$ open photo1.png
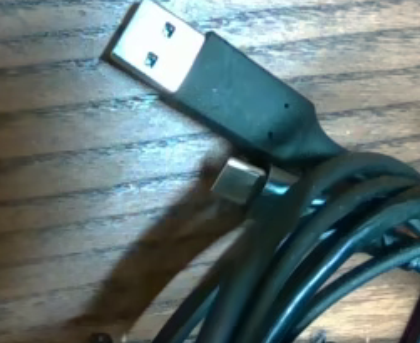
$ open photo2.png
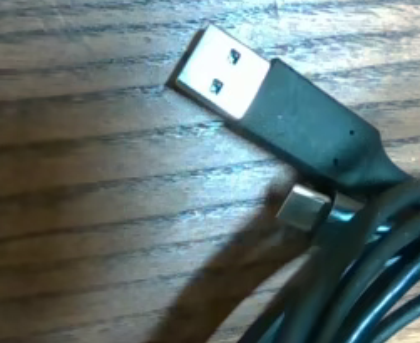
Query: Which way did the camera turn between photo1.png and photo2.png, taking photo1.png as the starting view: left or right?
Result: Left
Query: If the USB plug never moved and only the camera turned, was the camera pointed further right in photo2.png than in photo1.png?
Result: No
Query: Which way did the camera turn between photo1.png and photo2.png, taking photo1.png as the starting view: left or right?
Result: Left
